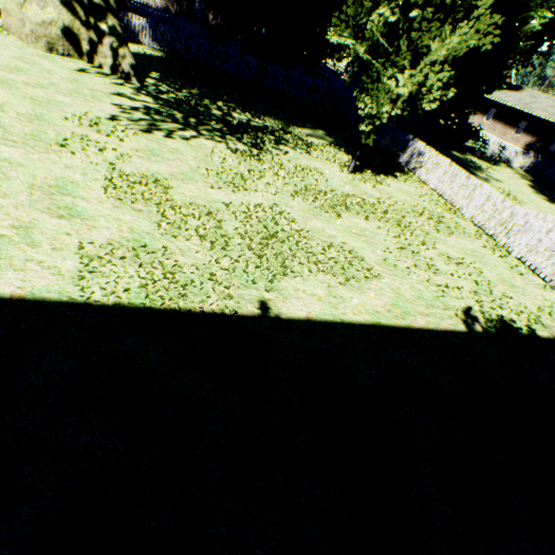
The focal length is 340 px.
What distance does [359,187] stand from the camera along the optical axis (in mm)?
11817

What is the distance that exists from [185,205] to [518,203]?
760 inches

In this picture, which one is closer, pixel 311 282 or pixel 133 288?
pixel 133 288

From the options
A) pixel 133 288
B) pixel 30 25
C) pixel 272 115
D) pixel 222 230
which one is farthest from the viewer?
pixel 272 115

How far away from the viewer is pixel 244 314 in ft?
16.7

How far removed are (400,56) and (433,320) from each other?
764 cm

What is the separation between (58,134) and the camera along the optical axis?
24.8 feet

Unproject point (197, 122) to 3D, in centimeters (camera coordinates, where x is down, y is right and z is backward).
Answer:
(-557, -289, -1205)

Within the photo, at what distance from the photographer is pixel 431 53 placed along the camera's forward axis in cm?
933

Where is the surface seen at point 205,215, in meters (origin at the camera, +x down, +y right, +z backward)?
(-1.29, -1.48, -6.91)

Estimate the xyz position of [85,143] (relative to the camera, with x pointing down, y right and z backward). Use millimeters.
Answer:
(-3091, -4429, -7682)

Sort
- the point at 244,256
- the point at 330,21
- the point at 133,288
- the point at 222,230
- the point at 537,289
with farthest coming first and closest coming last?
the point at 330,21
the point at 537,289
the point at 222,230
the point at 244,256
the point at 133,288

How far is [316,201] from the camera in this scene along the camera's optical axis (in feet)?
31.2

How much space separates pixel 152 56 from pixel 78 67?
23.9 ft

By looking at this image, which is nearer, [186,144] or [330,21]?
[186,144]

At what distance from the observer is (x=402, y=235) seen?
9.64m

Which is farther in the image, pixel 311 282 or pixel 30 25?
pixel 30 25

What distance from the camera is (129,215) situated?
6.08 m

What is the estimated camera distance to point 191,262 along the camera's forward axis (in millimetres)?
5615

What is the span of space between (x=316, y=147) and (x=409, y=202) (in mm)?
5100

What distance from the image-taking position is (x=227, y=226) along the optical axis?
6891 mm

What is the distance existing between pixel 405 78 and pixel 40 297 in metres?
11.0

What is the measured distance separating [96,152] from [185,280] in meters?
4.36
